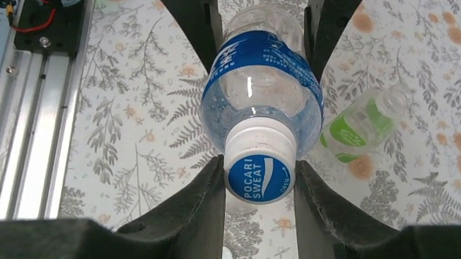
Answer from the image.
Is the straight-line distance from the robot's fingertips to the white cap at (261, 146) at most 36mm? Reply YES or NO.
YES.
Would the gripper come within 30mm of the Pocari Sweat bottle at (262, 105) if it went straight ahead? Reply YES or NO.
YES.
